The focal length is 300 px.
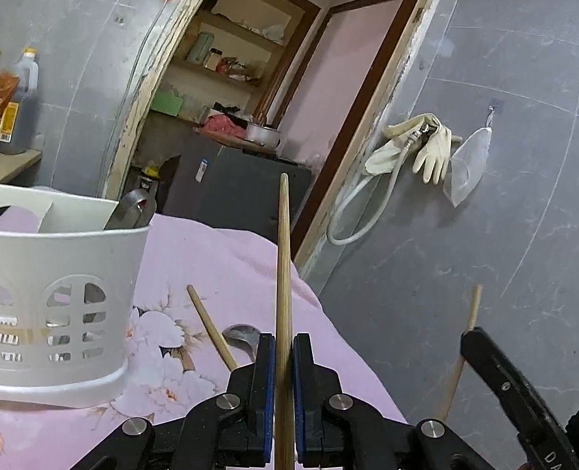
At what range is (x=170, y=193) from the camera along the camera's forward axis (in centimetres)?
154.4

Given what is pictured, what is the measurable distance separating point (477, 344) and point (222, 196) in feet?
3.92

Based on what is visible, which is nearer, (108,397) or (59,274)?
(59,274)

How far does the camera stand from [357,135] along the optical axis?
1.02m

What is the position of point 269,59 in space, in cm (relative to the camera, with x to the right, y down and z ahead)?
(-13.6, -131.8, 196.7)

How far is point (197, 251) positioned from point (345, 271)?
0.77 m

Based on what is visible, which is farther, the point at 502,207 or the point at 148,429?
the point at 502,207

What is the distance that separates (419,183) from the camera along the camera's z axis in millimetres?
926

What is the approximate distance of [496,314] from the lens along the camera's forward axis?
2.050ft

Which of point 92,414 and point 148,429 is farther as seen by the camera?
point 92,414

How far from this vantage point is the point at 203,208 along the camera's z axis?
122.7 centimetres

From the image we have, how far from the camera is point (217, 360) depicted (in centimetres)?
25.9

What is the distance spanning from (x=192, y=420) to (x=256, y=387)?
2.3 centimetres

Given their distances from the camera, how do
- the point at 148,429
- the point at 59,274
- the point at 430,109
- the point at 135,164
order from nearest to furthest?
the point at 148,429 < the point at 59,274 < the point at 430,109 < the point at 135,164

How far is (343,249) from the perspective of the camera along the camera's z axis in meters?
1.14

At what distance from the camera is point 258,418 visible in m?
0.07

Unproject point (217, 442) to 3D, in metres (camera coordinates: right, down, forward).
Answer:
(-0.018, 0.051, 0.060)

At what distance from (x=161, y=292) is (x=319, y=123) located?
1439mm

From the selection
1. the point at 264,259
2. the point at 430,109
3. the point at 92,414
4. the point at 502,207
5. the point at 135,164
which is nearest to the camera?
the point at 92,414

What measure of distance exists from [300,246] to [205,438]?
1.09m

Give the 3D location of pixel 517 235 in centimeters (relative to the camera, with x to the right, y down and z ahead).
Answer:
(59.6, -1.5, 62.3)

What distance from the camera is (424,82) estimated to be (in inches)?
38.32

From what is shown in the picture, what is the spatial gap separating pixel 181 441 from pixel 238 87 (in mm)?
2238
